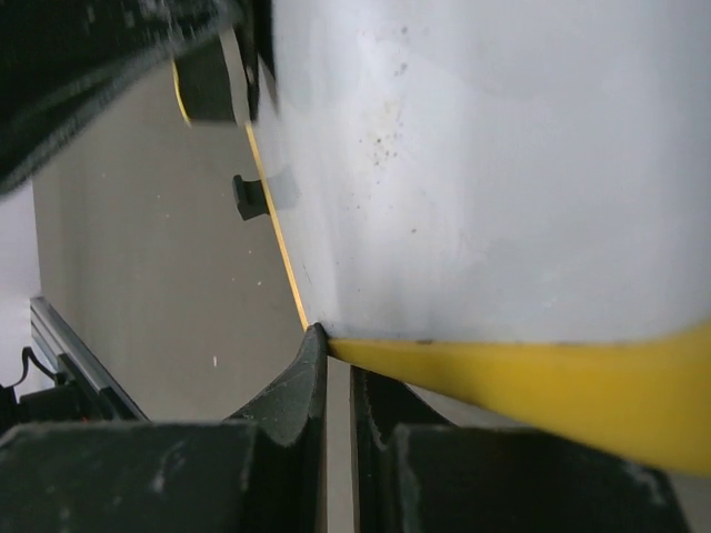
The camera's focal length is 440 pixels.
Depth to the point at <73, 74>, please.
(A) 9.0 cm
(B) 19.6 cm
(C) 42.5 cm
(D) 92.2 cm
(A)
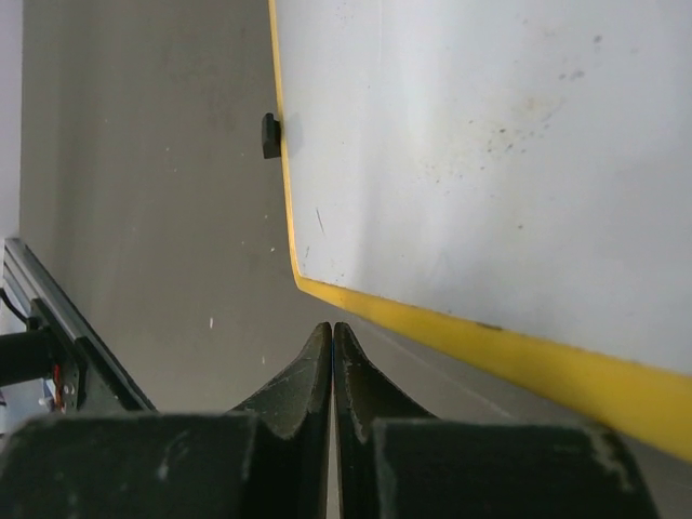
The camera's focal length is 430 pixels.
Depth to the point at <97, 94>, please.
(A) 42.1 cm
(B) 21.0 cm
(A)
